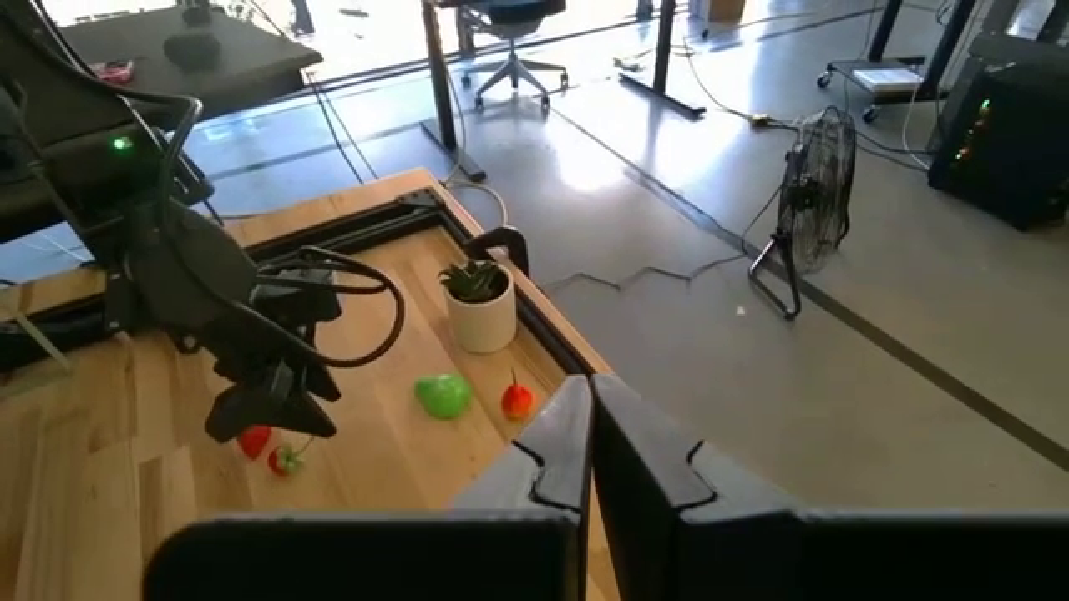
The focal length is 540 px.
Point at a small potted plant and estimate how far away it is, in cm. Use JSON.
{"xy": [476, 282], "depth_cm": 58.1}
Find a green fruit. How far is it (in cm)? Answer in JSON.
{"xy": [443, 391], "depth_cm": 54.5}
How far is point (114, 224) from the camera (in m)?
0.341
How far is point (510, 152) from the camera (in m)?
2.838
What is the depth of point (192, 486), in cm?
49.4
